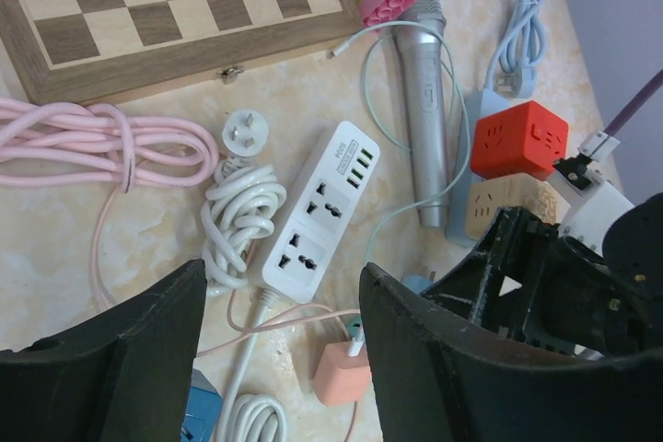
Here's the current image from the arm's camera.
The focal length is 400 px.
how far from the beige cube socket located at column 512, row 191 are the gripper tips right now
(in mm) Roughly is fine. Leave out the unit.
296

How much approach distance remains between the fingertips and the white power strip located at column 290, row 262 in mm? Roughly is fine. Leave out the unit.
93

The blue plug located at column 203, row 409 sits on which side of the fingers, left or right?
left

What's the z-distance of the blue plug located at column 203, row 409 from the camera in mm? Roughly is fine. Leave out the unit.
209

